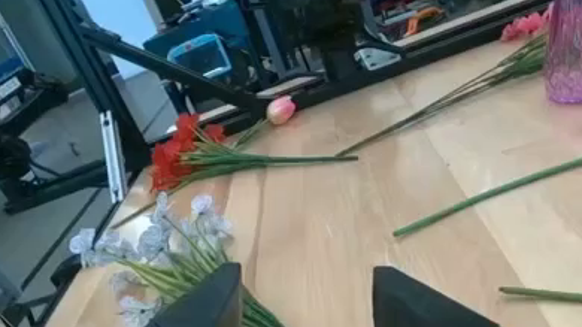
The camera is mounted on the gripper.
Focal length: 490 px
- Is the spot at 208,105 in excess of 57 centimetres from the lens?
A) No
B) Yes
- B) Yes
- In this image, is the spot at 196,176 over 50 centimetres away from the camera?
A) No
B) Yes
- B) Yes
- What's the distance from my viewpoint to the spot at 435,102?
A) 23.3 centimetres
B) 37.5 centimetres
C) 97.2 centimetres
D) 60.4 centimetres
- D) 60.4 centimetres
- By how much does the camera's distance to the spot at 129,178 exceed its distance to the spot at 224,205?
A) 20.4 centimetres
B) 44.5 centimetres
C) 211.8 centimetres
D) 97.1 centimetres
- A) 20.4 centimetres
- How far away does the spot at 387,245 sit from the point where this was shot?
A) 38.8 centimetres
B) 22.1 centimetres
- A) 38.8 centimetres
